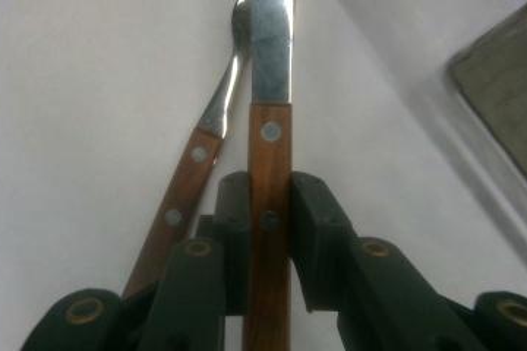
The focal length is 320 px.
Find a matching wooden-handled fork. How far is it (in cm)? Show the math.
Position in the image: (183, 192)
Edges: (185, 147), (217, 159)
Apparent size = √((217 - 185)² + (159 - 147)²) = 34 px
Physical size ≈ 1.4 cm
Depth = focal length × physical size / apparent size = 320 × 1.4 / 34 = 13.2 cm
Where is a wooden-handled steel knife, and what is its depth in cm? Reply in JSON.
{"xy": [268, 139], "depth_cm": 8.3}
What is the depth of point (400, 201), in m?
0.140
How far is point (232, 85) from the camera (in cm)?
14.0
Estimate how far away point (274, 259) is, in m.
0.084
